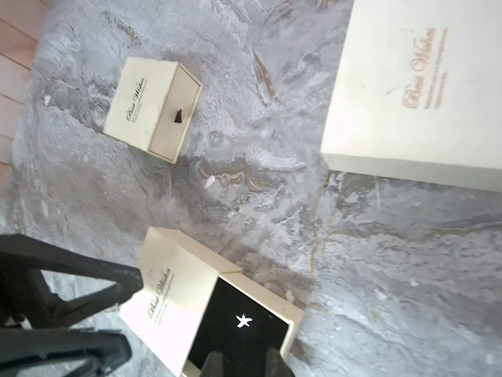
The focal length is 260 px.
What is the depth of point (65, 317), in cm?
16.1
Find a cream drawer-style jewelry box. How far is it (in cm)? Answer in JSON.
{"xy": [157, 95], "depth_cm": 23.6}
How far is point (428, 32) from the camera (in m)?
0.135
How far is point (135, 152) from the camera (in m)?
0.298
